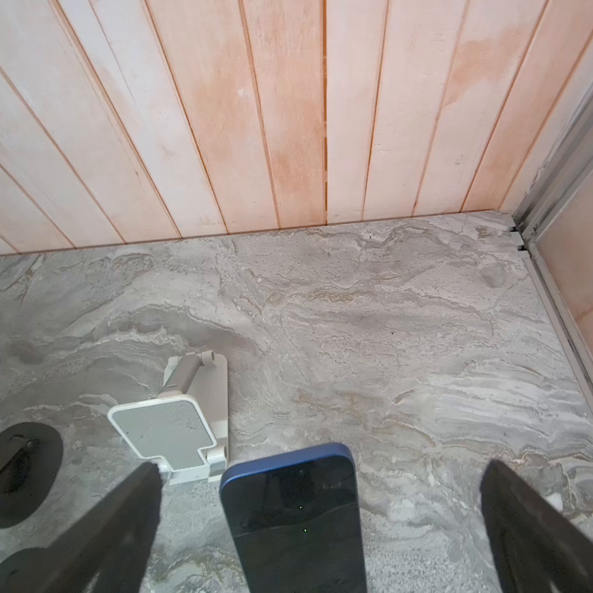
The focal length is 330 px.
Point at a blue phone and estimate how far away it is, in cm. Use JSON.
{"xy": [295, 514], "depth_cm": 17.9}
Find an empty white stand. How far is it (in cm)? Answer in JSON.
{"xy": [169, 431], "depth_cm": 26.4}
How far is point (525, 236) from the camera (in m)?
0.455
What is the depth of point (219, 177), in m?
0.389
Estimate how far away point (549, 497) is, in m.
0.291
